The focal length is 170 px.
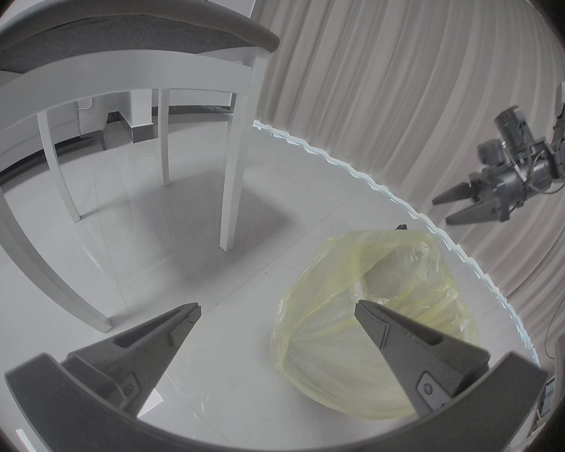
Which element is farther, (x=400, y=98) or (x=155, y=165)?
(x=400, y=98)

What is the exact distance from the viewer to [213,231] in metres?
0.460

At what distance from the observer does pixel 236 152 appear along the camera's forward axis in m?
0.262

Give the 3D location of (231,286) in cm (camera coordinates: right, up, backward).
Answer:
(-11.3, -13.9, -36.2)

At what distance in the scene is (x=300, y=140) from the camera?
1.468 m

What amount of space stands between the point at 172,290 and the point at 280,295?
24.3 centimetres

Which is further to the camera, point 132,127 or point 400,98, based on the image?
point 400,98

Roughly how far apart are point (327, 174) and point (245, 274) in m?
0.899

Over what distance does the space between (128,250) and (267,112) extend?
1.709 m

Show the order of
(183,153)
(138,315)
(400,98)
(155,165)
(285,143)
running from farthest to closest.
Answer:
(285,143)
(400,98)
(183,153)
(155,165)
(138,315)

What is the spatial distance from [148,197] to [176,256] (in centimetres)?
27.7

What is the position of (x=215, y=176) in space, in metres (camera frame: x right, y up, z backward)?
(-0.287, 0.213, -0.676)

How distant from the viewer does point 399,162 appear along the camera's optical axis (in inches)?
41.44

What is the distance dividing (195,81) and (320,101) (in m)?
1.469

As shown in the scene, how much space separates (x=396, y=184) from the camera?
3.715ft

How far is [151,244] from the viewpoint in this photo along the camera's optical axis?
0.362 meters

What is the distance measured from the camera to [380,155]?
1.131m

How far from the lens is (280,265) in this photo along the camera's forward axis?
448 millimetres

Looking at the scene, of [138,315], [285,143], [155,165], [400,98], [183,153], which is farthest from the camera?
[285,143]

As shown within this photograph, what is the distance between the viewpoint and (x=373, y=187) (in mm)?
1203

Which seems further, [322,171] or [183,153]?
[322,171]

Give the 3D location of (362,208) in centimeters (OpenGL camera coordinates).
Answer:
(43.2, 9.3, -86.4)

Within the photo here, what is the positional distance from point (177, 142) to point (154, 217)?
0.694 m
